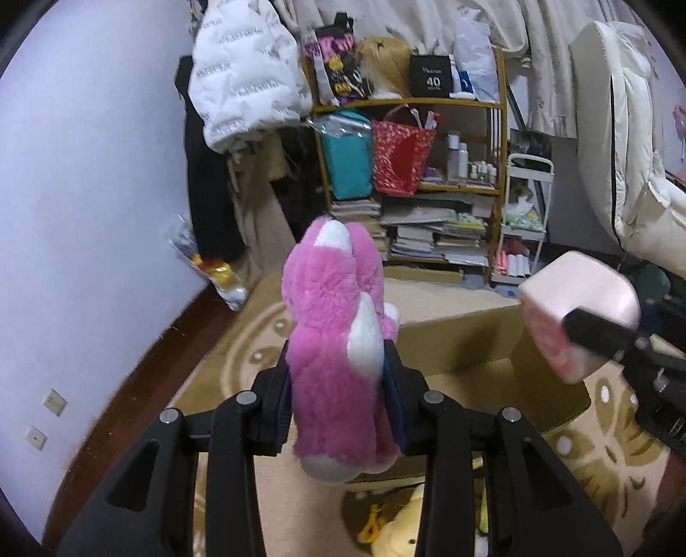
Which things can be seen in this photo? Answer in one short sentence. There are plush toys, an open box, a patterned rug, a shelf with bags, bottles and papers, a small white cart, hanging clothes and curtains.
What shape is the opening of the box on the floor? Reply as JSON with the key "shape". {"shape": "rectangular"}
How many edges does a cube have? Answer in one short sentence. A cube has twelve edges.
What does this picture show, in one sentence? A black gripper holds a fluffy pink and white plush toy in a cluttered room, with an open box on the floor and a full shelf against the back wall.
What depth does the camera see the open cardboard box at x=463, y=339 at? Answer in a sentence. The camera's distance to the open cardboard box at x=463, y=339 comes out to 269 millimeters.
